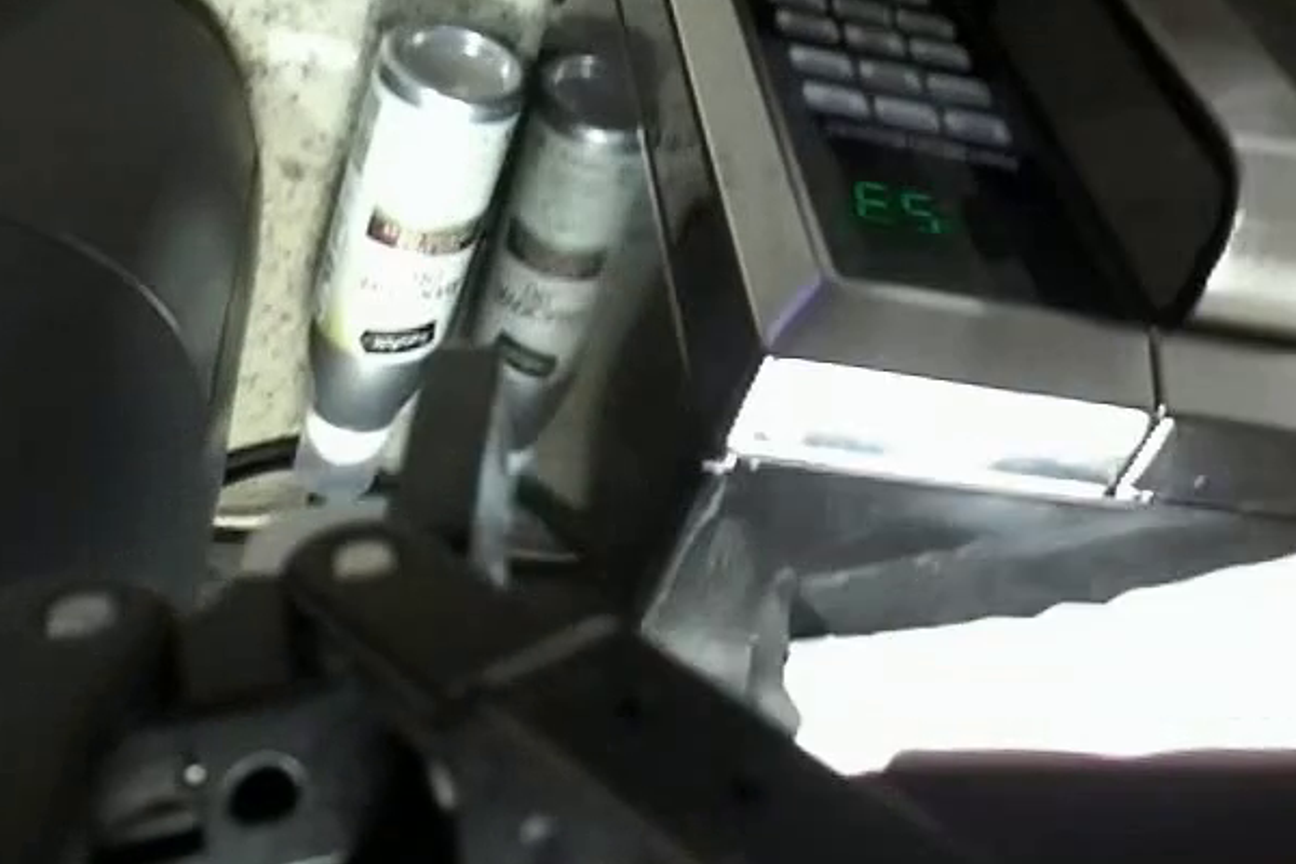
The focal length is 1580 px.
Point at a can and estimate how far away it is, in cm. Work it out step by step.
Pixel: (443, 91)
Edge pixels: (328, 238), (467, 277)
Apparent size = √((467 − 328)² + (277 − 238)²) = 144 px
Actual size ≈ 5.3 cm
Distance from the camera = focal length × actual size / apparent size = 1580 × 5.3 / 144 = 58.2 cm
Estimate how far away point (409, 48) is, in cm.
55.0
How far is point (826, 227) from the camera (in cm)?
33.8
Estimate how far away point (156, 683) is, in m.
0.108
